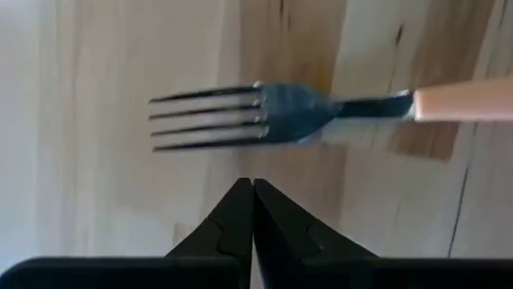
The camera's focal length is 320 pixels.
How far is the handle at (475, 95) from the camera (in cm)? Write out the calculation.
Physical size ≈ 1.3 cm
Edge pixels: (475, 81), (475, 121)
Size in the image = 121 - 81 = 40 px
Depth = focal length * physical size / size in the image = 320 * 1.3 / 40 = 10.4 cm
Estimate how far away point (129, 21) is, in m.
0.133
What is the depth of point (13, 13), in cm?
14.7
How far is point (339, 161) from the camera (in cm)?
12.0
